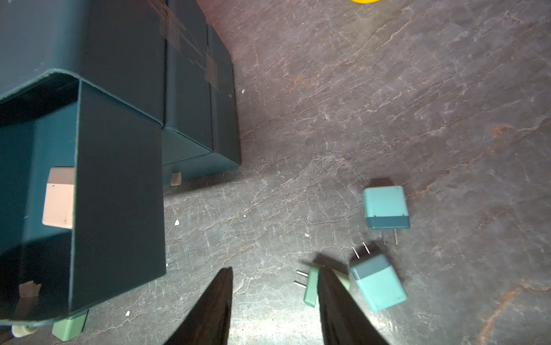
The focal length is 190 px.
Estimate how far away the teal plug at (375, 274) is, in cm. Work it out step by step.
Physical size ~ 4.0 cm
Edge pixels: (357, 284), (392, 266)
Size in pixels = sqrt((392 - 357)**2 + (284 - 266)**2) = 39 px
Distance = focal length * physical size / size in pixels = 190 * 4.0 / 39 = 19.5 cm
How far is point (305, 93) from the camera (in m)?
0.306
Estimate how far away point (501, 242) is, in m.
0.203
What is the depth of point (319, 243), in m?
0.256
